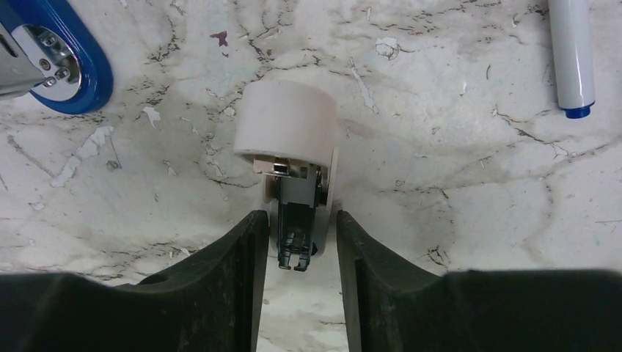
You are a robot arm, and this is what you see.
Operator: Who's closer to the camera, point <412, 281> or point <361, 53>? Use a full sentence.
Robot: Depth-wise, of point <412, 281> and point <361, 53>, the nearer is point <412, 281>.
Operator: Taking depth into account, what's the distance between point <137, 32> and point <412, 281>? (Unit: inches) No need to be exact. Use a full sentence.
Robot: Point <137, 32> and point <412, 281> are 5in apart.
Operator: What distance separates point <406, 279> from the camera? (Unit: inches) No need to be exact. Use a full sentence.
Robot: Along the camera's viewing axis, point <406, 279> is 3in out.
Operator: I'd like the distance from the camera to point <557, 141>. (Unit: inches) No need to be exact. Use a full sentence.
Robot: The distance between the camera and point <557, 141> comes out to 5in.
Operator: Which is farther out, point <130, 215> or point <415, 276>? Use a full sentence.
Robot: In this photo, of point <130, 215> and point <415, 276>, the more distant one is point <130, 215>.
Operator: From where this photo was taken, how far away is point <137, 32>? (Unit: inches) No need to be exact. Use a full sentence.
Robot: Point <137, 32> is at a depth of 5in.
